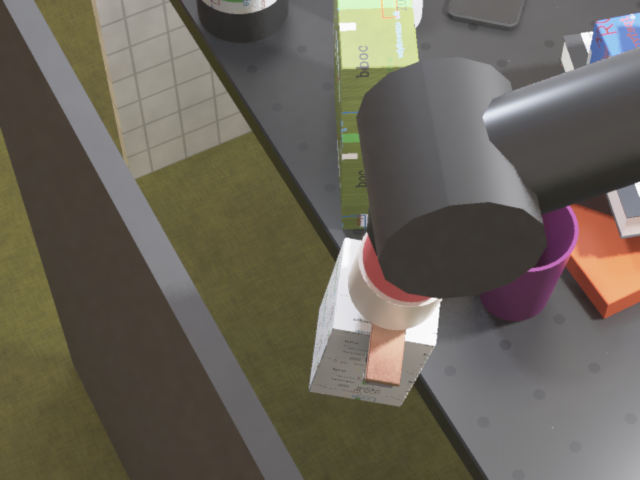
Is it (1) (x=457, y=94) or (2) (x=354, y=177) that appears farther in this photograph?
(2) (x=354, y=177)

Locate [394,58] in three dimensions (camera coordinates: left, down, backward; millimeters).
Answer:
(-56, -136, -1112)

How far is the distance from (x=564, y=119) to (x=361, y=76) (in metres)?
0.353

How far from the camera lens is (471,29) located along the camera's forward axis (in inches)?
55.54

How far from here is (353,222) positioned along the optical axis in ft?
4.175

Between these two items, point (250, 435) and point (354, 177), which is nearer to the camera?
point (250, 435)

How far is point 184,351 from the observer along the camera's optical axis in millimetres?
955

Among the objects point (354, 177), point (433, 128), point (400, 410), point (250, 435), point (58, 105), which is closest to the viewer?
point (433, 128)

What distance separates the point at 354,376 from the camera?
1.058 m

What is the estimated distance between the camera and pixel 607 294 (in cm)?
121.3

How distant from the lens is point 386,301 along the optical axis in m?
0.928

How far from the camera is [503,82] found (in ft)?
2.720

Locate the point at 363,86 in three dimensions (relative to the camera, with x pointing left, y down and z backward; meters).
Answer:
(-0.033, -0.117, -1.125)

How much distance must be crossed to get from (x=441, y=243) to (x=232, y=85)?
0.627 meters

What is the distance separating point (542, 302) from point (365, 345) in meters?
0.255

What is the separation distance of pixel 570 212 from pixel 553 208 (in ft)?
1.216

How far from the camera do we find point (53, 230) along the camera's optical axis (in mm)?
1435

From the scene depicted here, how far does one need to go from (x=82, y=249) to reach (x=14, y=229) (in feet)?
2.640

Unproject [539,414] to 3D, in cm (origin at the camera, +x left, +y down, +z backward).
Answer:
(-17.5, 13.9, -117.8)

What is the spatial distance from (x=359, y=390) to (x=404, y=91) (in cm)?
33.3

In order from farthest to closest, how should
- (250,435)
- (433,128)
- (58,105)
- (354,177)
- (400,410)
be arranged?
(400,410)
(354,177)
(58,105)
(250,435)
(433,128)

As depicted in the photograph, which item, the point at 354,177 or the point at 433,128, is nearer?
the point at 433,128

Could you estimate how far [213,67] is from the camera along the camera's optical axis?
55.88 inches
